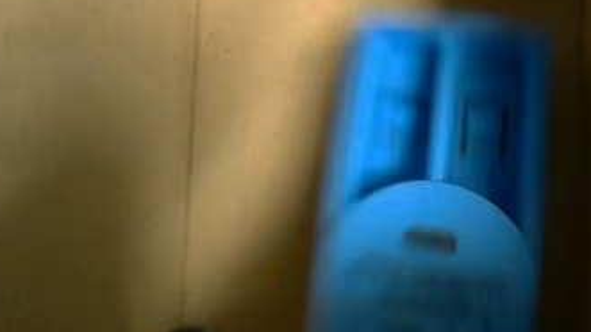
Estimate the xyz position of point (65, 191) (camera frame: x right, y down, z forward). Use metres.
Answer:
(-0.056, 0.006, 0.157)

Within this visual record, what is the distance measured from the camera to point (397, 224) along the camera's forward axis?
13.7 cm

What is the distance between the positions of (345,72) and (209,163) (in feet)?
0.19

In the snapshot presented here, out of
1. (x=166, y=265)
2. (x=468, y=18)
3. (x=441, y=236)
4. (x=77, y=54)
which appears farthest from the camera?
(x=166, y=265)

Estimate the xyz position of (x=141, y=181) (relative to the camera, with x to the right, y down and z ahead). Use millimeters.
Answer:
(-45, 4, 186)

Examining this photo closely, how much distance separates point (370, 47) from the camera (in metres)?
0.15

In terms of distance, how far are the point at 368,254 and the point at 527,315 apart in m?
0.04

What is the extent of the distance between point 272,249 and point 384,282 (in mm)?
70

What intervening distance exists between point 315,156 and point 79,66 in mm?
75

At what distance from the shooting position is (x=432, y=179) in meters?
0.14

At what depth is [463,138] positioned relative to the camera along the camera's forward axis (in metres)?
0.14

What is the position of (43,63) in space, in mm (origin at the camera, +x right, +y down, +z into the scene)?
(-57, -24, 147)

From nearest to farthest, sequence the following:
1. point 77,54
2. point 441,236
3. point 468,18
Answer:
point 441,236
point 77,54
point 468,18

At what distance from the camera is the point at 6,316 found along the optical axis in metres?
0.14

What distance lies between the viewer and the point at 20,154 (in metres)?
0.14

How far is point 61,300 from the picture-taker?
0.518 feet

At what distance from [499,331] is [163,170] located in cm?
11.7

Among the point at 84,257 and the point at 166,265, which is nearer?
the point at 84,257

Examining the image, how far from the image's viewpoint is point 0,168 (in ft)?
0.46

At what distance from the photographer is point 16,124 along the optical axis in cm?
14.2

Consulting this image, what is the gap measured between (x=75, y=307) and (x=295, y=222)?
0.07m

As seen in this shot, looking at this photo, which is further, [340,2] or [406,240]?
[340,2]

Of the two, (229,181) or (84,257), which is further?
(229,181)
